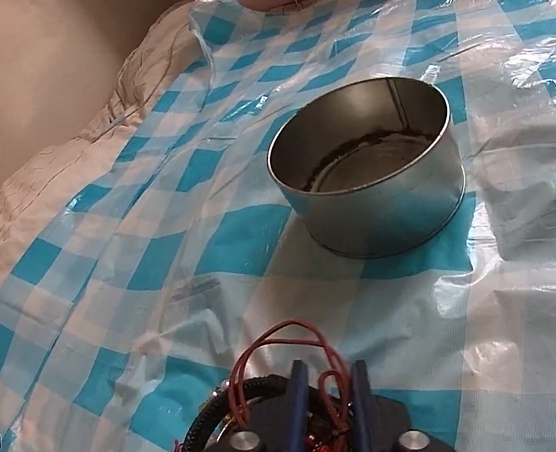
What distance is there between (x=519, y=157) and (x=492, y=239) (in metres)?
0.052

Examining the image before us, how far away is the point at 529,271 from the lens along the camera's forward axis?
0.118 m

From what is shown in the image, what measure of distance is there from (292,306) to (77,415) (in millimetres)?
198

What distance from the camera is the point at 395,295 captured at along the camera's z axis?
15.0 centimetres

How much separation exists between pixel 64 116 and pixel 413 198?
0.871 metres

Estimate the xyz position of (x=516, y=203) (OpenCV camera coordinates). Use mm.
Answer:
(111, -15, 142)

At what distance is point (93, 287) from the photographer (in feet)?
1.008

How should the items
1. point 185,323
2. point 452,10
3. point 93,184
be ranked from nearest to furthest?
point 185,323, point 452,10, point 93,184

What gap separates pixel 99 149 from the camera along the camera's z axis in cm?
53.1

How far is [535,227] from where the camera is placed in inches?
5.05

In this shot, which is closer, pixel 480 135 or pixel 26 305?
pixel 480 135

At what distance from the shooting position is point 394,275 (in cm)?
16.0

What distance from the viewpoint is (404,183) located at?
0.464ft

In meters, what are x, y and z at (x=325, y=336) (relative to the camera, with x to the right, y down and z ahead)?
(0.021, 0.050, 0.155)

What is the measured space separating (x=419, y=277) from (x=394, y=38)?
1.055 ft

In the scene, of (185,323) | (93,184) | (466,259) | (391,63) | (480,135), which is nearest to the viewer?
(466,259)

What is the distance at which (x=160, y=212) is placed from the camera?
34.2 cm

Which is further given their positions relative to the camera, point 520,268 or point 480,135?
point 480,135

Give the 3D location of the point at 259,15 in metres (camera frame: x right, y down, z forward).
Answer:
(-0.055, -0.458, 0.682)

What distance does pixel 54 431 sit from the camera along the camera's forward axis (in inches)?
8.54

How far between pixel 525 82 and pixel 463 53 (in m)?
0.080

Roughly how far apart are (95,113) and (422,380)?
93.0 cm
